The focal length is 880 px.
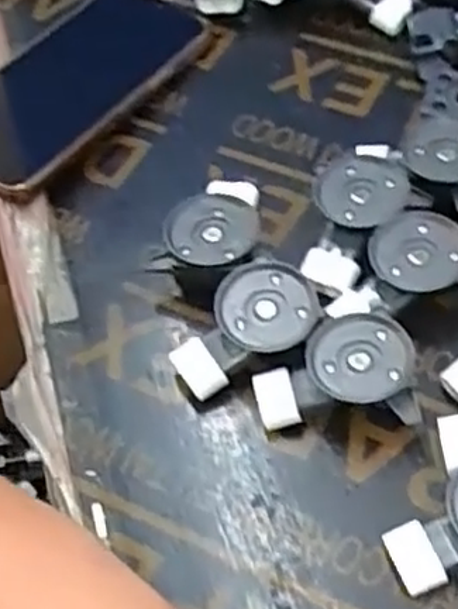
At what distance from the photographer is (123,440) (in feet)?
1.263

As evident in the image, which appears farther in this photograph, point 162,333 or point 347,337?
point 162,333

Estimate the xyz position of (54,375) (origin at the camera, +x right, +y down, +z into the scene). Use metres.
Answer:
(-0.079, 0.033, 0.402)

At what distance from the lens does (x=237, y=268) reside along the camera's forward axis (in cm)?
38.9

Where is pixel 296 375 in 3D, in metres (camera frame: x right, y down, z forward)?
(0.029, 0.030, 0.374)

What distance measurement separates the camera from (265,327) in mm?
382

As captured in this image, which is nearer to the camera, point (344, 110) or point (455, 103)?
point (455, 103)

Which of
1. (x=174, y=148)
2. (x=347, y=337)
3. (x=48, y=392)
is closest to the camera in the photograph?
(x=347, y=337)

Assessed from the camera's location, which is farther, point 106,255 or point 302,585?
point 106,255

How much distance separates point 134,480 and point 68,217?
150 mm

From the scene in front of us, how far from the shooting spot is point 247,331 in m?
0.382

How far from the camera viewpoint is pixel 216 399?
0.387 m

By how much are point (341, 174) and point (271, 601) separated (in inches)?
7.94

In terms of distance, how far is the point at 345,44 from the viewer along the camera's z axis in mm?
517

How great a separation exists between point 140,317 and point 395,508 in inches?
5.93

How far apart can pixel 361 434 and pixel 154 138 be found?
208mm

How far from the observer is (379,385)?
0.360 metres

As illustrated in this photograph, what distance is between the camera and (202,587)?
33.9 cm

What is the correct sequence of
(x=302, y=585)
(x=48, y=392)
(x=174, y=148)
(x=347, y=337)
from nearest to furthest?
1. (x=302, y=585)
2. (x=347, y=337)
3. (x=48, y=392)
4. (x=174, y=148)

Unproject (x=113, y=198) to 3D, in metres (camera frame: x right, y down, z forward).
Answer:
(-0.060, -0.054, 0.472)

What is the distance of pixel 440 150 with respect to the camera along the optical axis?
0.431 meters

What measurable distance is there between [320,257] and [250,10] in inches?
7.31

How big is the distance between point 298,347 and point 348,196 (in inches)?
3.49
